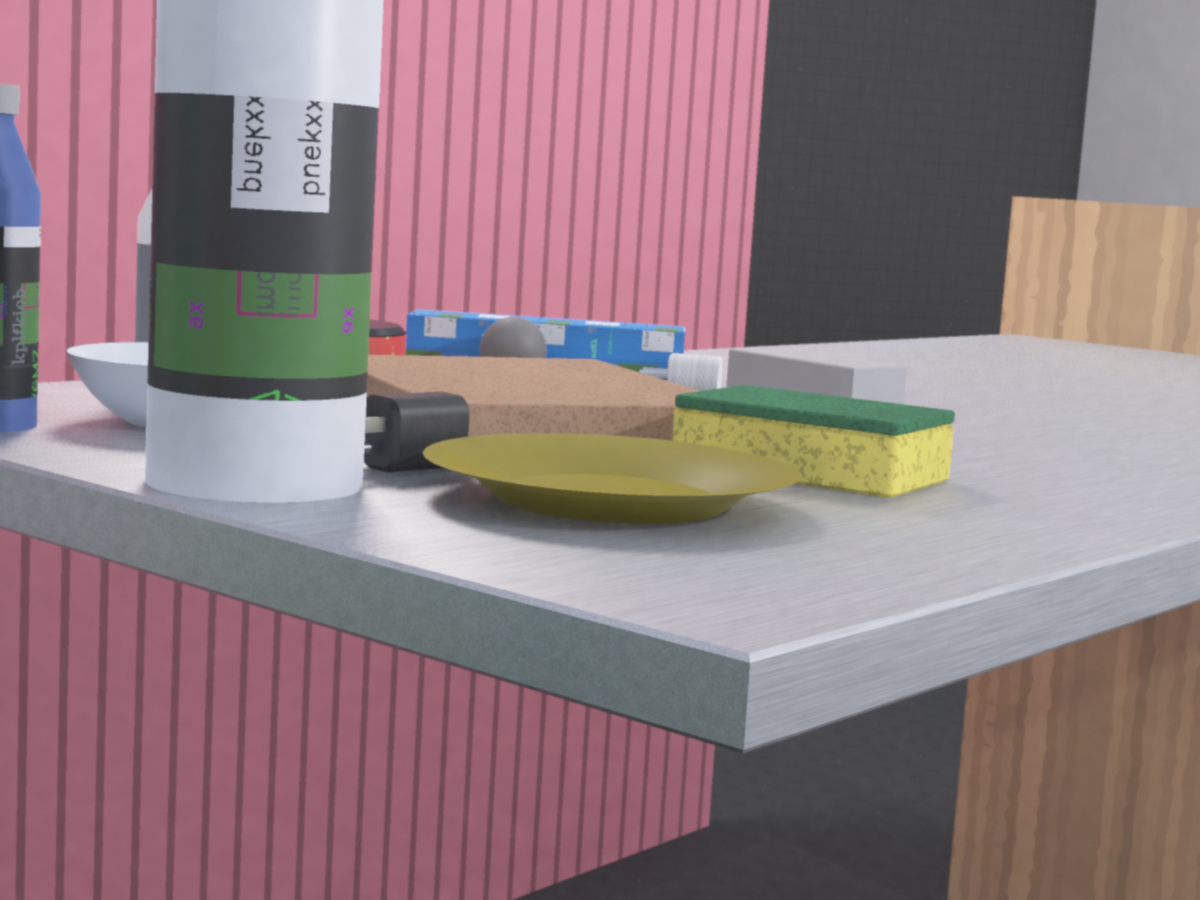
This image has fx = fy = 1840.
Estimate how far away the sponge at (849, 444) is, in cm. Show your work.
Physical span ≈ 13.0 cm
Opposite edges: (674, 423), (950, 457)
Apparent span = sqrt((950 - 674)^2 + (457 - 423)^2) = 278 px
Distance from the camera = focal length * physical span / apparent span = 1840 * 13.0 / 278 = 86.0 cm
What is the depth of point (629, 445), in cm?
83.2
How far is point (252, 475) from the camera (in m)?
0.715
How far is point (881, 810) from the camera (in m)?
2.322
